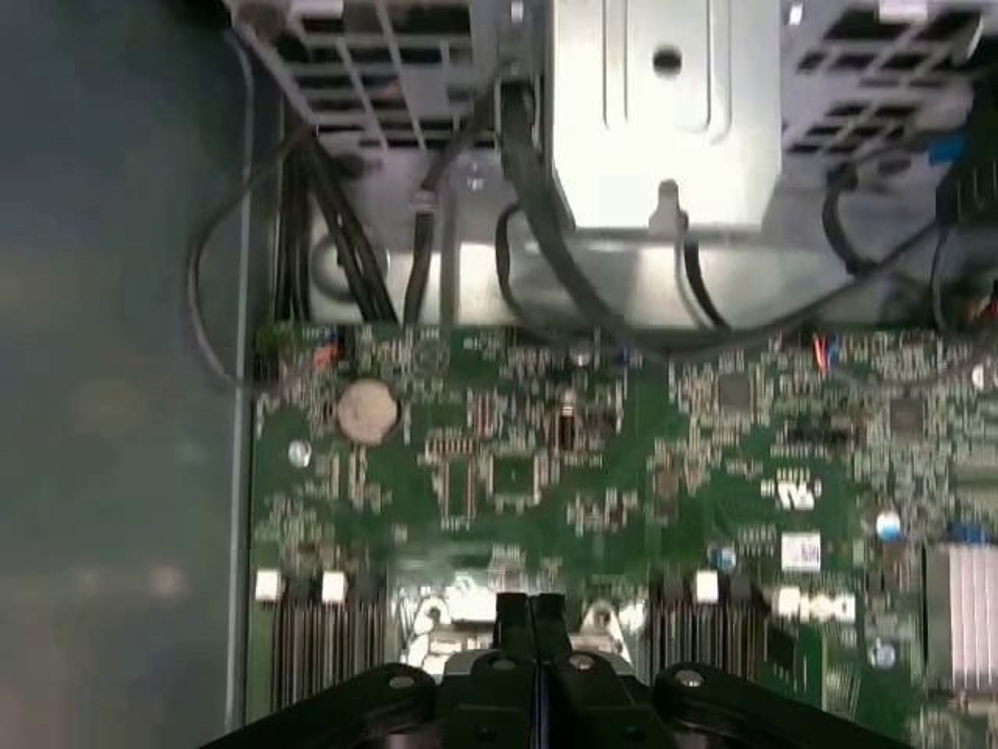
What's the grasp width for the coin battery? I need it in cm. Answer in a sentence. The real width of the coin battery is roughly 2.1 centimetres.
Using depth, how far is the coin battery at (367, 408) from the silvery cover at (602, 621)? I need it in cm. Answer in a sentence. The Euclidean distance from the coin battery to the silvery cover measures 10.5 centimetres.
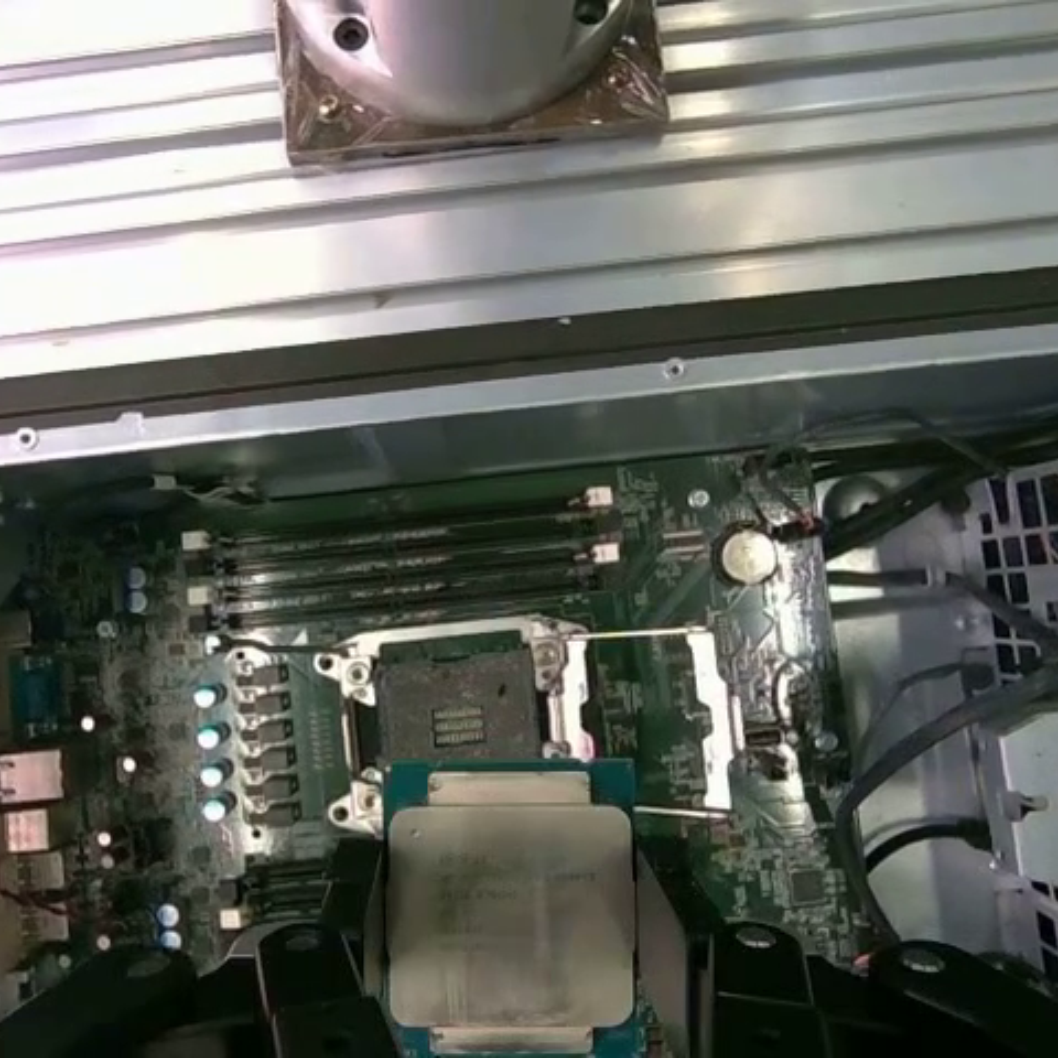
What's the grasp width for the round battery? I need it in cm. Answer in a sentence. The real width of the round battery is roughly 2.3 centimetres.
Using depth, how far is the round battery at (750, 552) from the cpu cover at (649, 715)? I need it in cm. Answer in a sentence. The Euclidean distance from the round battery to the cpu cover measures 7.1 centimetres.
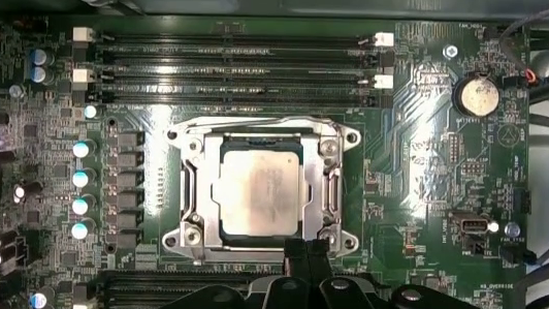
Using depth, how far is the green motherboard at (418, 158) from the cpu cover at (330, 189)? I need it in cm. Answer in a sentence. The Euclidean distance from the green motherboard to the cpu cover measures 5.0 centimetres.
